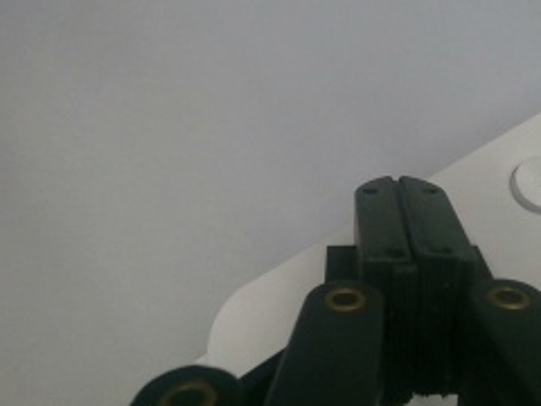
Which is nearer to the camera, would you say: the spot at pixel (375, 59) or the spot at pixel (465, 262)? -> the spot at pixel (465, 262)
How far is the spot at pixel (158, 199) from where the picture was taken in centimeters? -> 16.3 cm
Is the spot at pixel (438, 389) or is the spot at pixel (165, 359) the farther one from the camera? -> the spot at pixel (165, 359)
Ranking the spot at pixel (474, 400) and the spot at pixel (188, 43) by distance from the camera, which comes out farther? -> the spot at pixel (188, 43)
